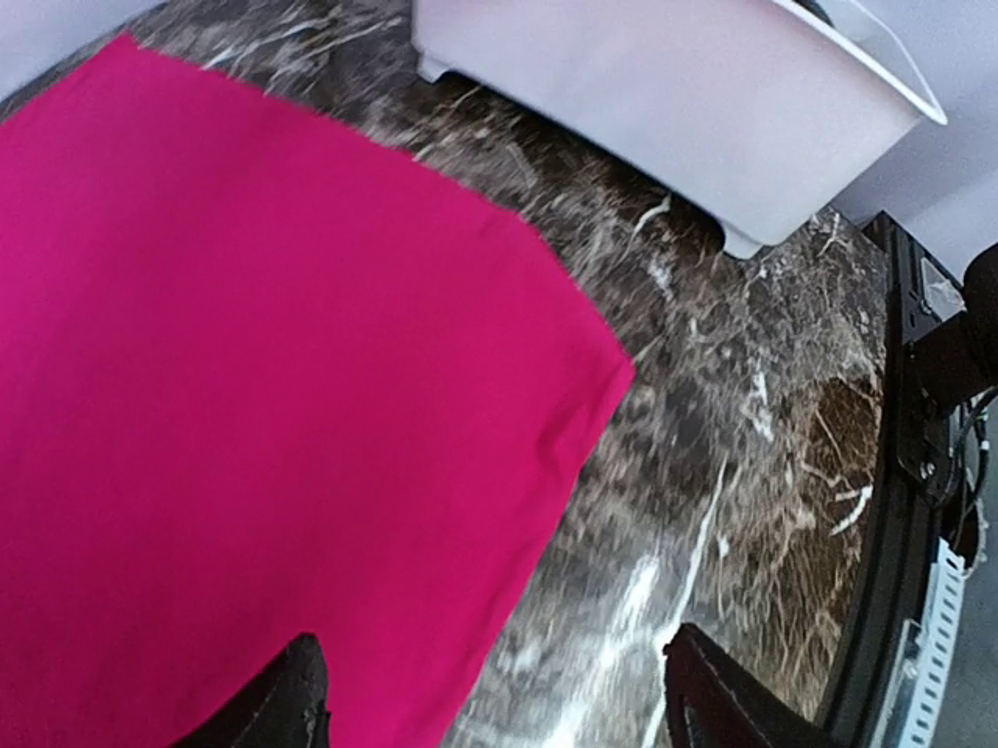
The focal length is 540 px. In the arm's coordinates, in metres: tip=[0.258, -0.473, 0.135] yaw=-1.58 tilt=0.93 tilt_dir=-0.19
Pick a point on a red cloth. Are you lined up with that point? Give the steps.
Red cloth: pixel (309, 390)
Where the gripper would land, going straight down: (430, 648)
Offset right in the picture ≈ -0.057 m
Offset up in the picture ≈ 0.107 m
Picture right, in the arm's axes = (cos(yaw), sin(yaw)) = (cos(-1.58), sin(-1.58)) = (-0.009, -1.000)
Picture up, in the arm's axes = (-sin(yaw), cos(yaw)) = (1.000, -0.009)
Move = offset right × picture right + offset up × picture up = -0.057 × (-0.009, -1.000) + 0.107 × (1.000, -0.009) = (0.108, 0.056) m
Target = tip + move = (0.258, -0.473) + (0.108, 0.056) = (0.366, -0.417) m
Length of the move = √(0.108² + 0.056²) = 0.122 m
Lined up (within 0.02 m)? 0.122 ≥ 0.02, so no
